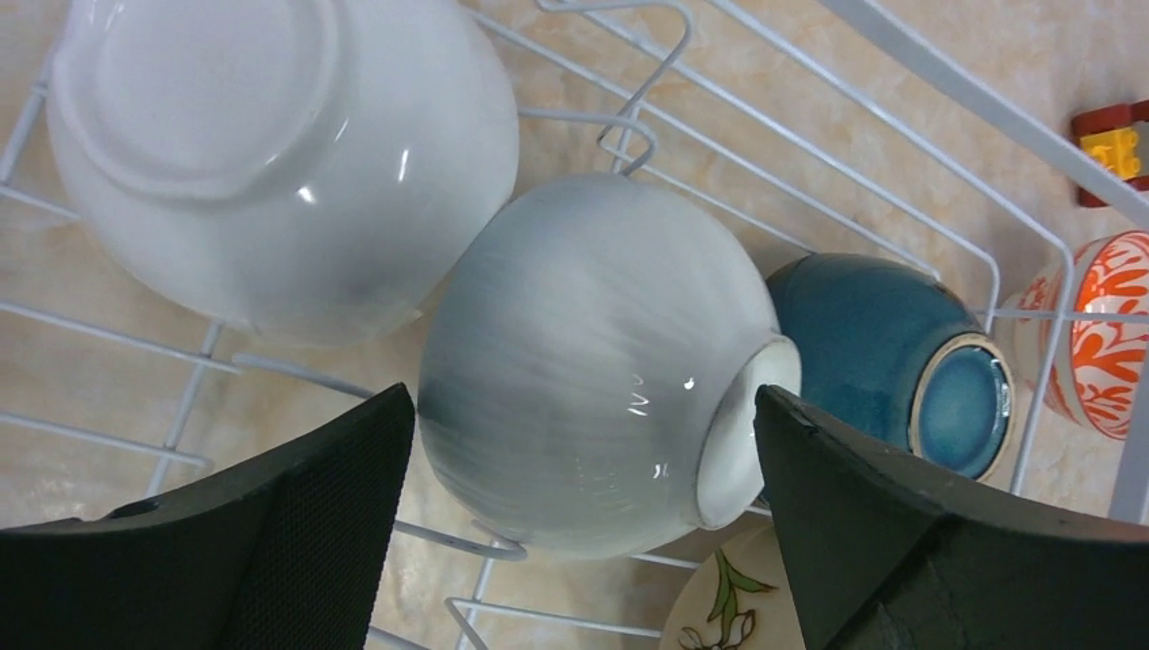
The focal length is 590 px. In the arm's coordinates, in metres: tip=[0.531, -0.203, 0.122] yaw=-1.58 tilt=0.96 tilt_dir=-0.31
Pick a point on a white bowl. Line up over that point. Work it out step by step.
White bowl: pixel (285, 134)
Spot straight below the gripper: (584, 401)
Offset right in the picture ≈ -0.069 m
Offset up in the picture ≈ 0.054 m
Picture right, in the arm's axes = (cos(yaw), sin(yaw)) = (cos(-1.58), sin(-1.58)) = (-0.009, -1.000)
Picture up, in the arm's axes = (-sin(yaw), cos(yaw)) = (1.000, -0.009)
Move = offset right · picture right + offset up · picture up = -0.069 · (-0.009, -1.000) + 0.054 · (1.000, -0.009) = (0.055, 0.069) m
New position = tip + move = (0.531, -0.203) + (0.055, 0.069) = (0.586, -0.134) m
Distance to move = √(0.055² + 0.069²) = 0.088 m
Lined up to begin with (within 0.02 m)? 0.088 ≥ 0.02, so no
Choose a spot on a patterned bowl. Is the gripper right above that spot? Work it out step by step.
Patterned bowl: pixel (1099, 359)
Spot straight below the gripper: (584, 401)
Offset right in the picture ≈ 0.378 m
Offset up in the picture ≈ 0.003 m
Picture right, in the arm's axes = (cos(yaw), sin(yaw)) = (cos(-1.58), sin(-1.58)) = (-0.009, -1.000)
Picture up, in the arm's axes = (-sin(yaw), cos(yaw)) = (1.000, -0.009)
Move = offset right · picture right + offset up · picture up = 0.378 · (-0.009, -1.000) + 0.003 · (1.000, -0.009) = (0.000, -0.378) m
New position = tip + move = (0.531, -0.203) + (0.000, -0.378) = (0.531, -0.581) m
Distance to move = √(0.000² + (-0.378)²) = 0.378 m
Lined up (within 0.02 m)? 0.378 ≥ 0.02, so no
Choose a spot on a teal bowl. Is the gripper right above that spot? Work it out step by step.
Teal bowl: pixel (907, 375)
Spot straight below the gripper: (584, 401)
Offset right in the picture ≈ 0.124 m
Offset up in the picture ≈ 0.003 m
Picture right, in the arm's axes = (cos(yaw), sin(yaw)) = (cos(-1.58), sin(-1.58)) = (-0.009, -1.000)
Picture up, in the arm's axes = (-sin(yaw), cos(yaw)) = (1.000, -0.009)
Move = offset right · picture right + offset up · picture up = 0.124 · (-0.009, -1.000) + 0.003 · (1.000, -0.009) = (0.002, -0.124) m
New position = tip + move = (0.531, -0.203) + (0.002, -0.124) = (0.533, -0.327) m
Distance to move = √(0.002² + (-0.124)²) = 0.124 m
Lined up (within 0.02 m)? 0.124 ≥ 0.02, so no
